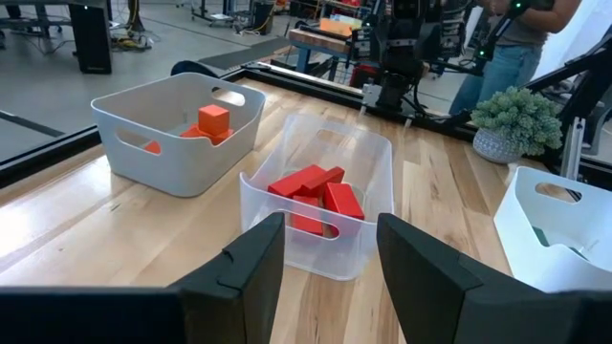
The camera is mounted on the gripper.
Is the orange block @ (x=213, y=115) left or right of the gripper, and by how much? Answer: For the orange block @ (x=213, y=115): 13.7 cm to the left.
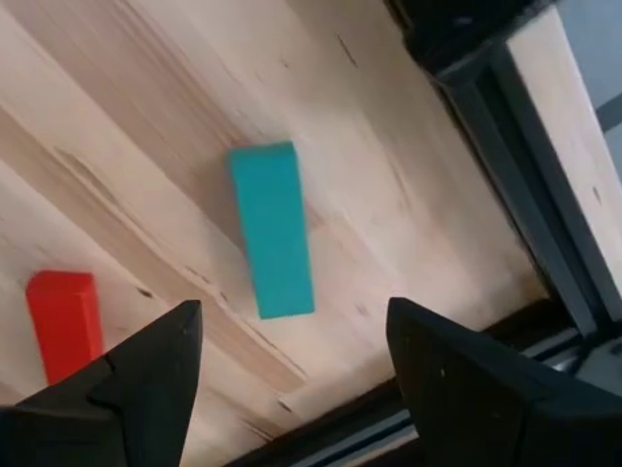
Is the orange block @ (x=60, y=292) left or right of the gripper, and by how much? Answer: For the orange block @ (x=60, y=292): 9.2 cm to the left.
